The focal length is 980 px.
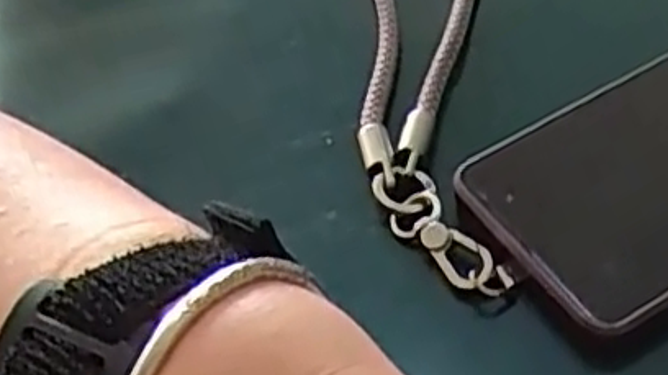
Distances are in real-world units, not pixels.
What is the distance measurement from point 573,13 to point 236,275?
0.857ft

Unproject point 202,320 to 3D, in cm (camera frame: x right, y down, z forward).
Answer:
(-2.4, 2.5, 18.7)

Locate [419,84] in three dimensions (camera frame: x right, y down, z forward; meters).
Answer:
(0.030, -0.035, 0.339)

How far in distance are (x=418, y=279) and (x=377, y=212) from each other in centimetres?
2.7

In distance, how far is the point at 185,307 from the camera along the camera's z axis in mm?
189

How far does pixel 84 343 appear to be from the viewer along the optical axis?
0.192 m

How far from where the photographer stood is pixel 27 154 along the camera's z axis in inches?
9.92

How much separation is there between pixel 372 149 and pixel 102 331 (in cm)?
14.7

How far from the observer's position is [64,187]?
0.779 feet

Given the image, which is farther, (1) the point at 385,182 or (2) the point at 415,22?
(2) the point at 415,22

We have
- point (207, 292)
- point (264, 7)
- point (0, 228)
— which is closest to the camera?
point (207, 292)

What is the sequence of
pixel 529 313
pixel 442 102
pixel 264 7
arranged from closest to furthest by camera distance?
pixel 529 313 → pixel 442 102 → pixel 264 7

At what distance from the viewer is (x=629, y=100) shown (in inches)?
12.66

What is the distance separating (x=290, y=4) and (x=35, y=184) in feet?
0.567

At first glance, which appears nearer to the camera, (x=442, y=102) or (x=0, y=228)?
(x=0, y=228)

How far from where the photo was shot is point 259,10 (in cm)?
38.6

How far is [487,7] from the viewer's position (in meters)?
0.384

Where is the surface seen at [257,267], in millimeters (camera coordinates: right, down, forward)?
(-15, 16, 201)

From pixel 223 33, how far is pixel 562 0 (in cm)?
13.9

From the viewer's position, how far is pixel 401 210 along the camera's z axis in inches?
12.07

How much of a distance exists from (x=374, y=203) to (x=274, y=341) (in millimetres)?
134

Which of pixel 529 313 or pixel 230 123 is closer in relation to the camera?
pixel 529 313

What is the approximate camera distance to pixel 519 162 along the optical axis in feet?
1.006
